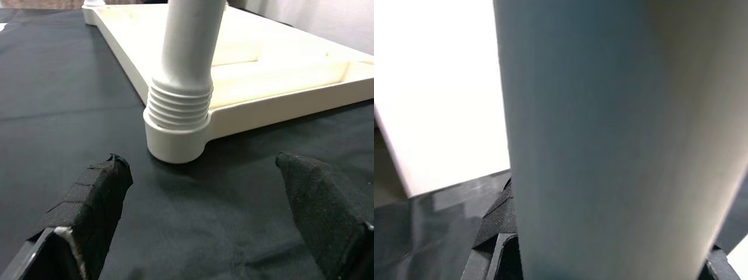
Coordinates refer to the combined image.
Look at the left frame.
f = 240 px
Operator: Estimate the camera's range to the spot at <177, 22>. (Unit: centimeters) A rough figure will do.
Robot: 14 centimeters from the camera.
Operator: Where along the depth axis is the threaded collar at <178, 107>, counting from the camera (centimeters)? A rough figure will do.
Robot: Around 16 centimeters.
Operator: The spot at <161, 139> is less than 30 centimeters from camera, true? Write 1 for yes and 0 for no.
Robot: 1
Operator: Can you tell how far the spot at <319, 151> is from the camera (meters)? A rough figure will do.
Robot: Its depth is about 0.23 meters.
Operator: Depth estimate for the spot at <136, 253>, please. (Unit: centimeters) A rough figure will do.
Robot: Somewhere near 14 centimeters.
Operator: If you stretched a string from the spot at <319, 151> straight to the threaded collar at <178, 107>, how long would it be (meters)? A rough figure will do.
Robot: Just about 0.16 meters.
